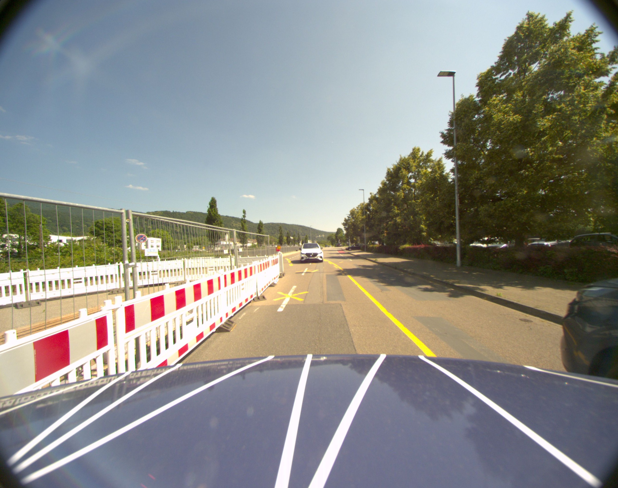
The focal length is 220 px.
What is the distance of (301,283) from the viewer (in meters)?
9.31

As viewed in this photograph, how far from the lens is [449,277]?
929 centimetres

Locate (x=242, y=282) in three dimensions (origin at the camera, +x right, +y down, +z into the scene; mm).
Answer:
(-1691, 911, 5405)

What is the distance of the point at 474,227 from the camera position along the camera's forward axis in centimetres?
1163

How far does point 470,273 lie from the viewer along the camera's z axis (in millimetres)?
9898

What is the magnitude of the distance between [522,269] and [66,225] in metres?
12.0

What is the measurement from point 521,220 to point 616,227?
2665 millimetres

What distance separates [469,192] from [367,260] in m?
10.4

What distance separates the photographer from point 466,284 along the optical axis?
797 centimetres

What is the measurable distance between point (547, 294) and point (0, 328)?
14075mm

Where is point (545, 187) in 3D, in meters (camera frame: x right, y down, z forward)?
(9.61, -2.39, 8.88)

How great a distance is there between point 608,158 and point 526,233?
206 inches

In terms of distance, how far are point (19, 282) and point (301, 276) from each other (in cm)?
961

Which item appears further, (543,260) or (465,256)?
(465,256)

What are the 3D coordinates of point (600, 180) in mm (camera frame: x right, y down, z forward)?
(9183, -2089, 6859)

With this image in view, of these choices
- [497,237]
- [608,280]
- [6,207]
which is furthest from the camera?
[6,207]

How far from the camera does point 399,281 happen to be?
934 centimetres

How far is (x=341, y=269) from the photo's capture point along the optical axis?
44.6 feet

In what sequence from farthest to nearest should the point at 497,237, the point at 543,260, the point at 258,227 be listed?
the point at 258,227
the point at 497,237
the point at 543,260

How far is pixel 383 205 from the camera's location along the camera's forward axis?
25142 mm

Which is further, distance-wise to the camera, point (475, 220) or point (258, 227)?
point (258, 227)

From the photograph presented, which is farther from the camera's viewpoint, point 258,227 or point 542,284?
point 258,227

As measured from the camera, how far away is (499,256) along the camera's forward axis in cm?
914
